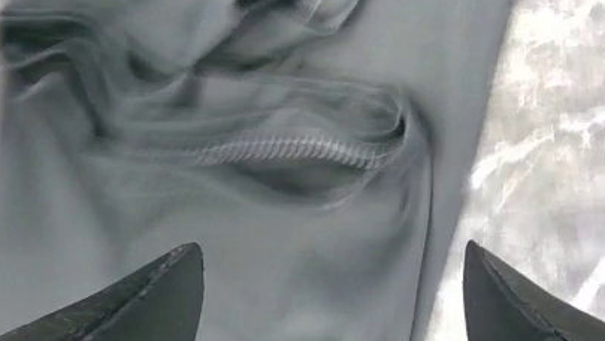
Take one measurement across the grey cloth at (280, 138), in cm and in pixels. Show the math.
True span ≈ 20.0 cm
Endpoints: (9, 68), (462, 186)
Span in the image = √((462 − 9)² + (186 − 68)²) = 468 px
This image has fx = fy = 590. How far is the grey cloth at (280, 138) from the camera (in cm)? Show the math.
Depth = focal length × true span / span in the image = 590 × 20.0 / 468 = 25.2 cm
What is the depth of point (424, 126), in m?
0.223
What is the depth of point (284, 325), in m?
0.252
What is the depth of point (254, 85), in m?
0.236
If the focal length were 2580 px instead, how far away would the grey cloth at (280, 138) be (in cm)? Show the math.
Depth = focal length × true span / span in the image = 2580 × 20.0 / 468 = 110.3 cm
